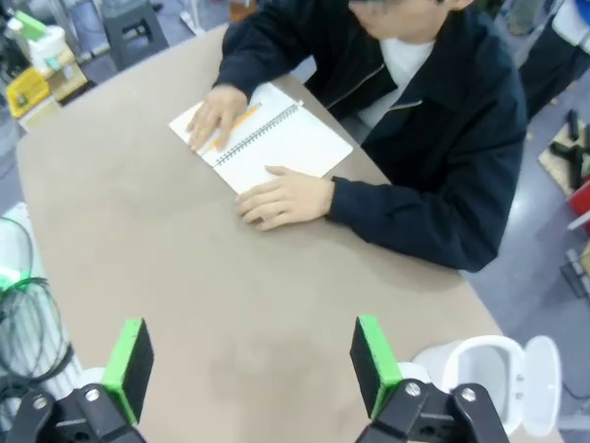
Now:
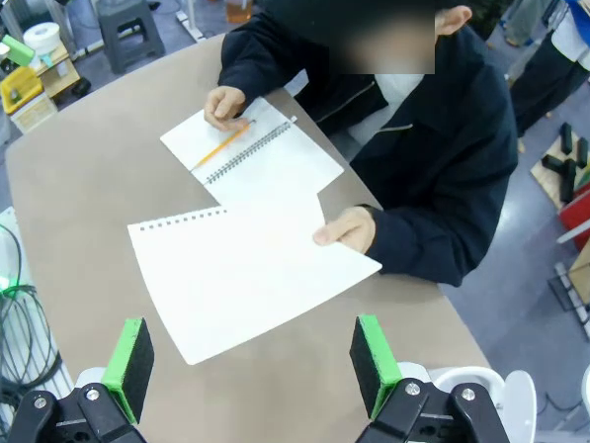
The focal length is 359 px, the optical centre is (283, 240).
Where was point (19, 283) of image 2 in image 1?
[30, 276]
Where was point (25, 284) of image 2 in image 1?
[36, 276]
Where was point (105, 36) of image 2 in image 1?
[110, 38]
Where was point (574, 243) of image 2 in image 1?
[585, 229]
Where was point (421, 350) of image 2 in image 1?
[437, 326]
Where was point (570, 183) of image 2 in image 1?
[578, 169]
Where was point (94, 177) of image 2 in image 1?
[103, 165]
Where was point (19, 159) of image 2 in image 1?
[28, 152]
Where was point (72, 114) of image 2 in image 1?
[79, 107]
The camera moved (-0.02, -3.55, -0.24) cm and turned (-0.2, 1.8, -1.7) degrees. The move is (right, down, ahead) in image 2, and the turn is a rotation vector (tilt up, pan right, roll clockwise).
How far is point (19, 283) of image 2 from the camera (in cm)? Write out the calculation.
Same point in image 1: (30, 276)
Lens distortion: too large to triangulate
Depth by eye ≈ 63.7 cm
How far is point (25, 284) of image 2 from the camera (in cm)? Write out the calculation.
Same point in image 1: (36, 276)
Lens distortion: too large to triangulate
Depth by eye ≈ 63.2 cm
